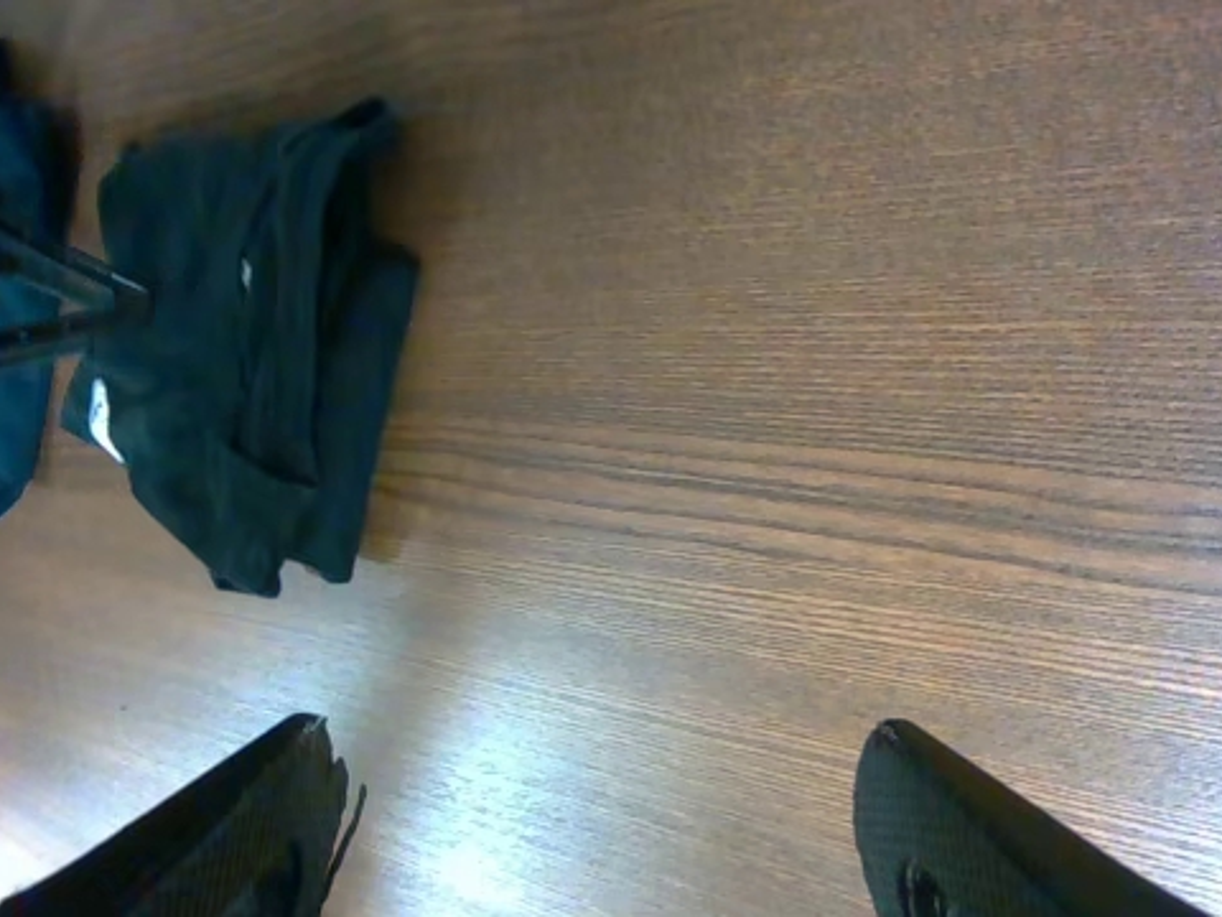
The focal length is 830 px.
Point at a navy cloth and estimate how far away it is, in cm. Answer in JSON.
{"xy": [243, 385], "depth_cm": 34.0}
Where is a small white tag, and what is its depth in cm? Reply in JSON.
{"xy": [98, 390], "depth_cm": 38.4}
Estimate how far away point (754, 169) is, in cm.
25.4
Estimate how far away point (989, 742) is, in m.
0.243
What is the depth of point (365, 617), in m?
0.368
